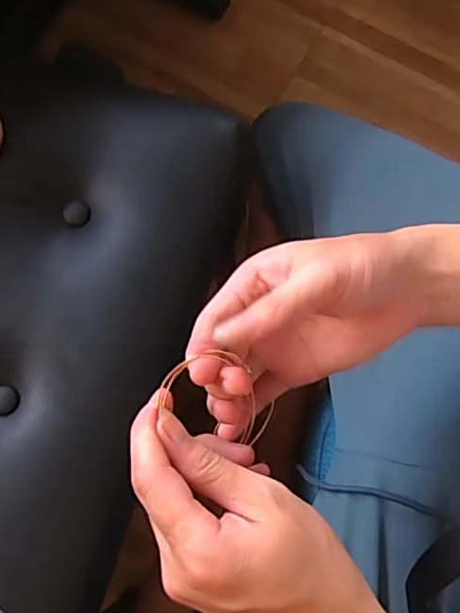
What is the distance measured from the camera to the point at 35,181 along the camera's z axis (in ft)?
1.46

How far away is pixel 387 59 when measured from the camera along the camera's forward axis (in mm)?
1084

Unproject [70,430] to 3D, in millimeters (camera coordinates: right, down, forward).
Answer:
(-114, 89, 401)

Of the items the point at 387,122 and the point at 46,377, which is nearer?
the point at 46,377

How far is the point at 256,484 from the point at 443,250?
166 mm

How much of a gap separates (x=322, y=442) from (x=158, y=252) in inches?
9.26

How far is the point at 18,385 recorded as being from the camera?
40.3 centimetres

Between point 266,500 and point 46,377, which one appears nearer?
point 266,500

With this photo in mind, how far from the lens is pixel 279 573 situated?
0.22 meters

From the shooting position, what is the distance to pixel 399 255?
0.30m

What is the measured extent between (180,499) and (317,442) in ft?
1.04

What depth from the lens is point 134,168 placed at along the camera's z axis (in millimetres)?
450

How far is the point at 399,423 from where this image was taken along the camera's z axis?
1.362ft

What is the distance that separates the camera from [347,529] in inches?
15.52

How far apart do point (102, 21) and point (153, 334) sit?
3.035ft

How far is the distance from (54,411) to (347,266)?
0.779ft

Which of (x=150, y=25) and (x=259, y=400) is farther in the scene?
(x=150, y=25)

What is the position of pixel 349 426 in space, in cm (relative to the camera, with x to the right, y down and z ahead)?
(9.4, 9.5, 44.0)

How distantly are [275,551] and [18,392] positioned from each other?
0.25 metres

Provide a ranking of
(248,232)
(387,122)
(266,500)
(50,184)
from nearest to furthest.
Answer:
(266,500), (50,184), (248,232), (387,122)

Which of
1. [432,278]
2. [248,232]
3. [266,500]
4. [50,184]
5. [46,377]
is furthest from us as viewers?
[248,232]

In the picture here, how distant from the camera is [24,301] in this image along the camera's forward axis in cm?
41.5

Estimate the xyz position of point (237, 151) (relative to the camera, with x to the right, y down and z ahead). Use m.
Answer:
(0.006, -0.121, 0.460)
